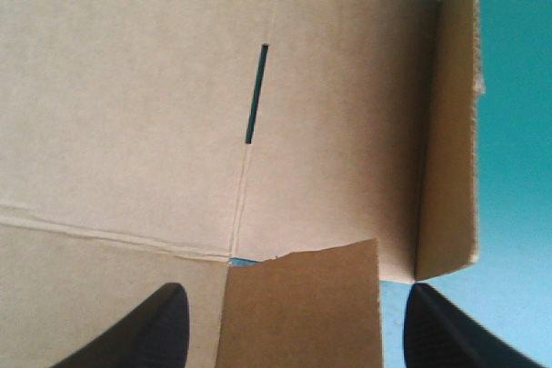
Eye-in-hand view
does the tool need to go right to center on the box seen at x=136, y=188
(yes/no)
No
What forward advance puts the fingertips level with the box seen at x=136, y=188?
Approximately 10.6 cm
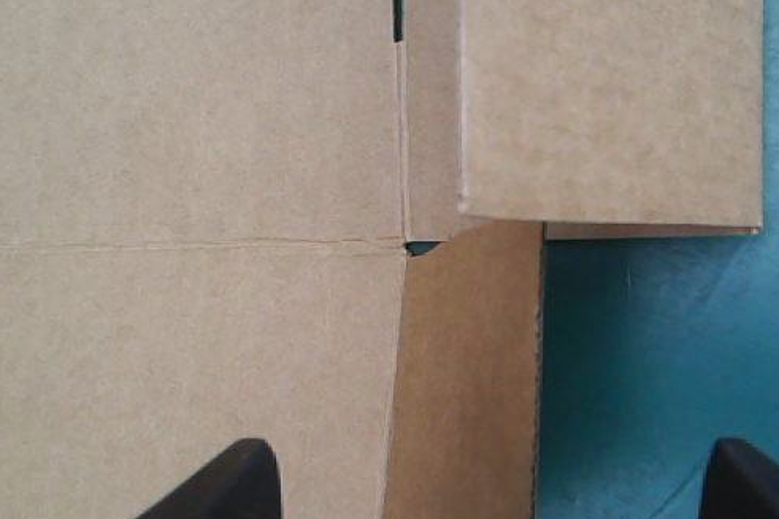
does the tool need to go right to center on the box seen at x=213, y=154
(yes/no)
No
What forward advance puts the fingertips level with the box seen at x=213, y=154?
Approximately 15.8 cm
